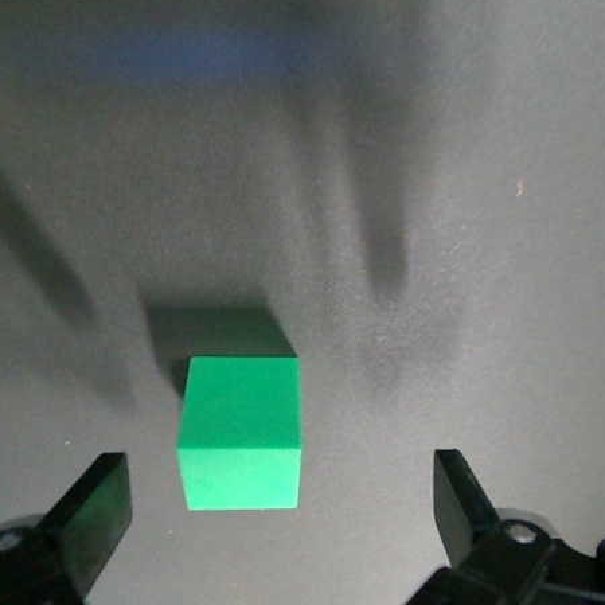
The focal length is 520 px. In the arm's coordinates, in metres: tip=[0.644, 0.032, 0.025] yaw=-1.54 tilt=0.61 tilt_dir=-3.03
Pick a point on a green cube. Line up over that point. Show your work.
Green cube: pixel (241, 437)
Where the gripper would land: (283, 485)
Offset right in the picture: about -0.011 m
Offset up in the picture: about 0.025 m
Picture right, in the arm's axes = (cos(yaw), sin(yaw)) = (cos(-1.54), sin(-1.54)) = (0.031, -1.000)
Picture up, in the arm's axes = (-sin(yaw), cos(yaw)) = (1.000, 0.031)
Move = offset right * picture right + offset up * picture up = -0.011 * (0.031, -1.000) + 0.025 * (1.000, 0.031) = (0.025, 0.012) m
Target = tip + move = (0.644, 0.032) + (0.025, 0.012) = (0.669, 0.044) m
Distance to move = sqrt(0.025^2 + 0.012^2) = 0.028 m
Lined up before moving (within 0.02 m)? 0.028 >= 0.02, so no
